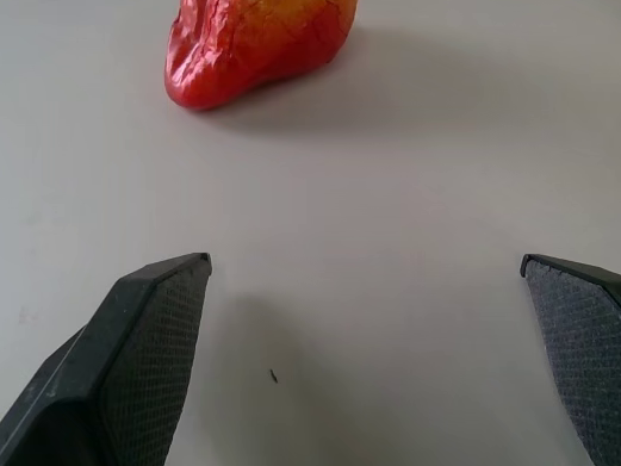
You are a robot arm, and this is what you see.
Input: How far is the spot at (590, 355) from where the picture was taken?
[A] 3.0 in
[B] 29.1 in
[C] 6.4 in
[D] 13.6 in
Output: A
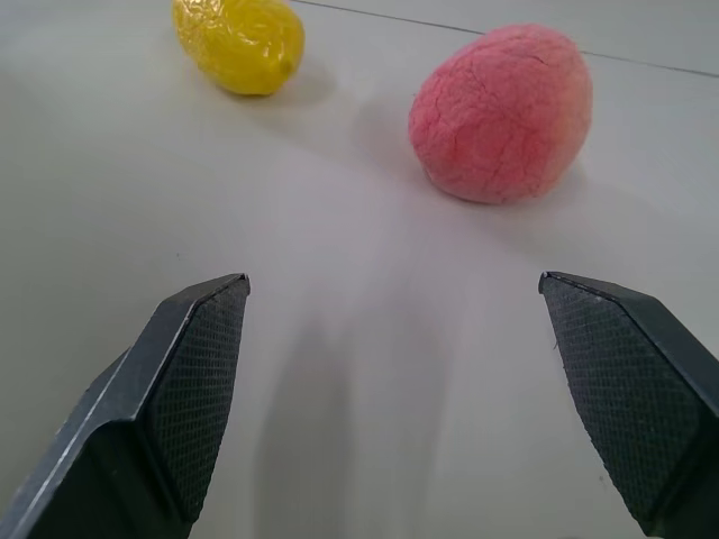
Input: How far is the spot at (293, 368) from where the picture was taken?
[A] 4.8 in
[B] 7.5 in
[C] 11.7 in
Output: A
